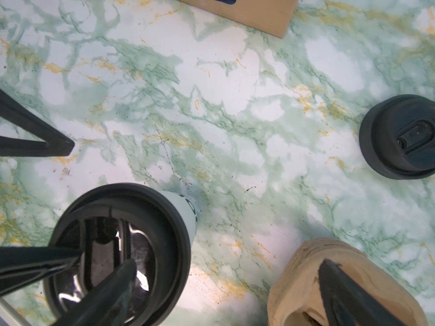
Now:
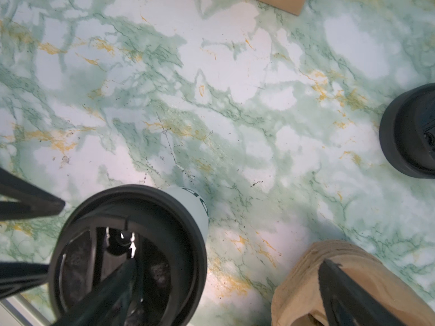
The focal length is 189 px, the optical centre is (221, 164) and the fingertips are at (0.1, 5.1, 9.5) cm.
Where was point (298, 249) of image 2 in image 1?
[291, 250]
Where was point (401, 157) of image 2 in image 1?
[379, 160]
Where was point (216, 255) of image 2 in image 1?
[213, 260]
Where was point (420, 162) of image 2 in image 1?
[396, 164]
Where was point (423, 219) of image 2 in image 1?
[404, 217]
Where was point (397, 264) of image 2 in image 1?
[384, 261]
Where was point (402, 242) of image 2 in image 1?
[386, 240]
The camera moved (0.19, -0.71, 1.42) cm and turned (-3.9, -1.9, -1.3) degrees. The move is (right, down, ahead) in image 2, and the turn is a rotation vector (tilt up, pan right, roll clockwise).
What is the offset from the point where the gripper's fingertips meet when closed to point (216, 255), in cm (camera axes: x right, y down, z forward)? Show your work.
Same point in image 1: (213, 260)
Lens distortion: small
Corrected for the turn = (213, 260) rotated by (3.9, 1.9, 1.3) degrees = (217, 244)
Parallax in y = 244 − 255 = -11 px
Pixels from centre = 244 − 164 = 80 px
Depth = (focal length × move down − pixels from centre × move ahead) / parallax = (189 × (-0.71) − 80 × 1.42) / (-11) = (-134.19 − 113.6) / (-11) = -247.79 / (-11) = 22.5 cm
Right of the camera ≈ -0.6 cm
Down from the camera ≈ 10.2 cm
Offset = (right, down, depth) − fingertips = (-0.6, 10.2, 22.5) − (0.1, 5.1, 9.5) = (-0.7, 5.1, 13.0) cm
Between the fingers? no
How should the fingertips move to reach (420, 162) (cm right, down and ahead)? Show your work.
Same point in image 1: (396, 164)
Lens distortion: small
Corrected for the turn = (396, 164) rotated by (3.9, 1.9, 1.3) degrees = (408, 155)
Parallax in x = 408 − 420 = -12 px
Pixels from centre = 408 − 221 = 187 px
Depth = (focal length × move right − pixels from centre × move ahead) / parallax = (189 × 0.19 − 187 × 1.42) / (-12) = (35.91 − 265.54) / (-12) = -229.63 / (-12) = 19.1 cm
Right of the camera = (x − centre x) × depth / focal length = (420 − 221) × 19.1 / 189 = 20.1 cm
Down from the camera = (y − centre y) × depth / focal length = (162 − 164) × 19.1 / 189 = -0.2 cm
Offset = (right, down, depth) − fingertips = (20.1, -0.2, 19.1) − (0.1, 5.1, 9.5) = (20.0, -5.3, 9.6) cm
Between the fingers? no
